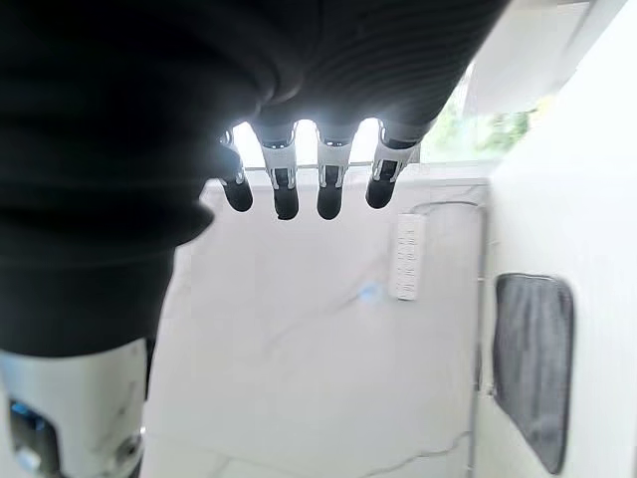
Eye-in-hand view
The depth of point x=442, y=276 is 80 centimetres.
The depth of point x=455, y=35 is 7 centimetres.
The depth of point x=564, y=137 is 38 centimetres.
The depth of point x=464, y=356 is 78 centimetres.
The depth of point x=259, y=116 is 9 centimetres.
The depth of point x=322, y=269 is 90 centimetres.
